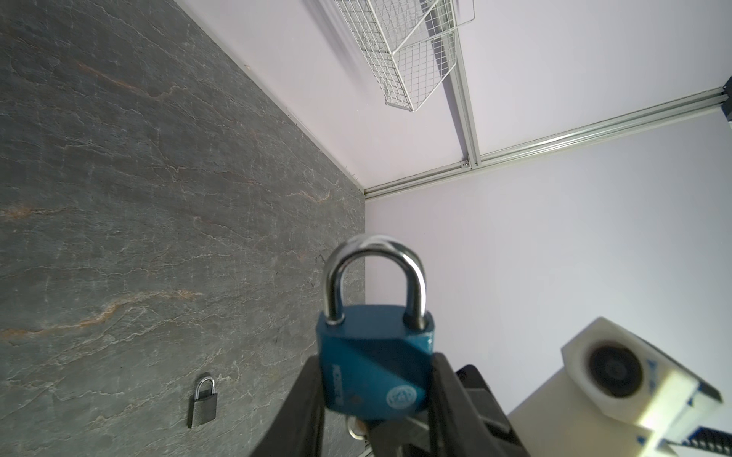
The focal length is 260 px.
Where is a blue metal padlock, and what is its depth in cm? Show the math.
Position in the image: (374, 340)
Edges: (375, 235), (375, 420)
Size in the image = 420 - 235 = 185 px
Real size ~ 6.0 cm
Depth = focal length * real size / size in the image = 260 * 6.0 / 185 = 8.4 cm
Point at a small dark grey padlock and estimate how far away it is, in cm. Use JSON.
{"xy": [204, 403], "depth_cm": 33.7}
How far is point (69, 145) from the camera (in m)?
0.27
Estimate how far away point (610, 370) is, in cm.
11.6
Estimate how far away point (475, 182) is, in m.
0.83
